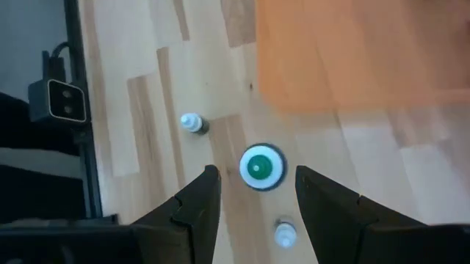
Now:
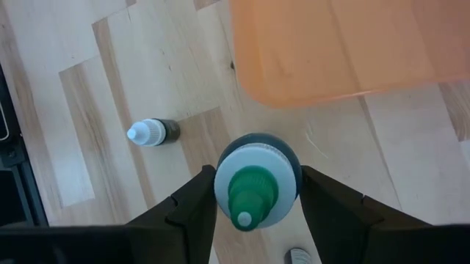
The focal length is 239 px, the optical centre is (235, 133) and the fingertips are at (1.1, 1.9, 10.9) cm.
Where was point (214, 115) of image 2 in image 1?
[235, 119]
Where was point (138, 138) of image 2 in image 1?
[187, 123]
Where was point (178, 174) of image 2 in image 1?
[205, 159]
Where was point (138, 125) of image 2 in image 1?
[187, 114]
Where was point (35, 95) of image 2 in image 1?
[107, 94]
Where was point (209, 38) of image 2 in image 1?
[236, 66]
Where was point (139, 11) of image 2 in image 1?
[191, 45]
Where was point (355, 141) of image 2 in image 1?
[330, 144]
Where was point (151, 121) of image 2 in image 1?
[195, 114]
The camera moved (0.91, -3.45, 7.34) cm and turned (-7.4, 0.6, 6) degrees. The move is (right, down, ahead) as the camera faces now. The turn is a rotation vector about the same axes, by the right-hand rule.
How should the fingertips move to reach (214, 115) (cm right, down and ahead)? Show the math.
Match in image 1: (235, 119)
Lens distortion: small
Without the rotation = (235, 119) rotated by (7.4, -0.6, -6) degrees = (229, 88)
Parallax in y = 88 − 115 = -27 px
Pixels from centre = 88 − 133 = -45 px
Depth = (focal length × move down − pixels from centre × move ahead) / parallax = (239 × (-3.45) − (-45) × 7.34) / (-27) = (-824.55 − (-330.3)) / (-27) = -494.25 / (-27) = 18.3 cm
Right of the camera = (x − centre x) × depth / focal length = (214 − 235) × 18.3 / 239 = -1.6 cm
Down from the camera = (y − centre y) × depth / focal length = (115 − 133) × 18.3 / 239 = -1.4 cm
Offset = (right, down, depth) − fingertips = (-1.6, -1.4, 18.3) − (1.1, 1.9, 10.9) = (-2.7, -3.3, 7.4) cm
Between the fingers? no
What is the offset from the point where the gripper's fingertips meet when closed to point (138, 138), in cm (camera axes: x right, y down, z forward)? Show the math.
Match in image 1: (187, 123)
Lens distortion: small
Without the rotation = (187, 123) rotated by (7.4, -0.6, -6) degrees = (181, 97)
Parallax in x = 181 − 138 = 43 px
Pixels from centre = 181 − 235 = -54 px
Depth = (focal length × move right − pixels from centre × move ahead) / parallax = (239 × 0.91 − (-54) × 7.34) / 43 = (217.49 − (-396.36)) / 43 = 613.85 / 43 = 14.3 cm
Right of the camera = (x − centre x) × depth / focal length = (138 − 235) × 14.3 / 239 = -5.8 cm
Down from the camera = (y − centre y) × depth / focal length = (138 − 133) × 14.3 / 239 = 0.3 cm
Offset = (right, down, depth) − fingertips = (-5.8, 0.3, 14.3) − (1.1, 1.9, 10.9) = (-6.9, -1.6, 3.4) cm
Between the fingers? no
